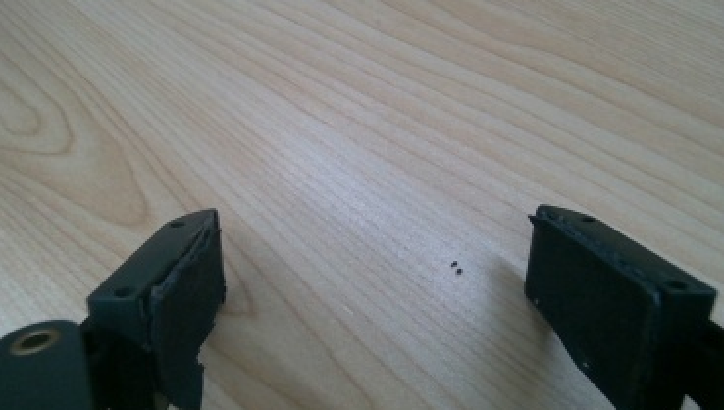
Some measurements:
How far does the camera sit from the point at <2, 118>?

12.5 centimeters

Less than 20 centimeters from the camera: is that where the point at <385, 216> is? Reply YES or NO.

YES

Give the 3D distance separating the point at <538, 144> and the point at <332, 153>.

6.0 centimeters

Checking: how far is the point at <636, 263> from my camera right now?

6.5 centimeters

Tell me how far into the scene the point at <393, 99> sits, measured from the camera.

13.4 centimeters

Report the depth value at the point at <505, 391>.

9.5 centimeters

